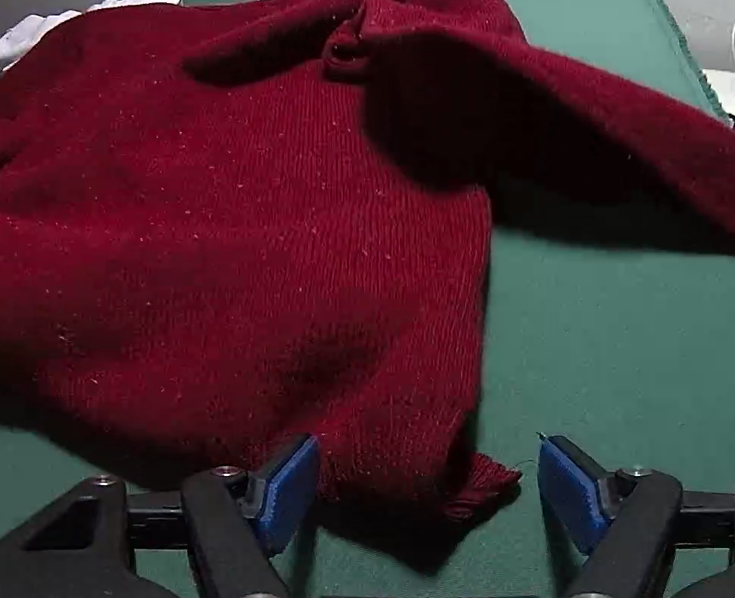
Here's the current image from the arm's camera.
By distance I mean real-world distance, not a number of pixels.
* **the spot at pixel (299, 499) to the spot at pixel (489, 463) dist:** 6.1 centimetres
* **the spot at pixel (47, 490) to the spot at pixel (559, 167) dist:** 24.7 centimetres
* **the spot at pixel (521, 351) to the spot at pixel (67, 391) dist:** 16.1 centimetres
* **the spot at pixel (17, 49) observed depth:** 51.4 centimetres
* **which nearer the spot at pixel (67, 391) or the spot at pixel (299, 499):** the spot at pixel (299, 499)
* **distance to the spot at pixel (559, 167) minus distance to the spot at pixel (489, 463):** 8.4 centimetres
* **distance camera to the spot at pixel (521, 351):** 18.7 centimetres
* **viewer distance to the spot at pixel (47, 490):** 17.6 centimetres
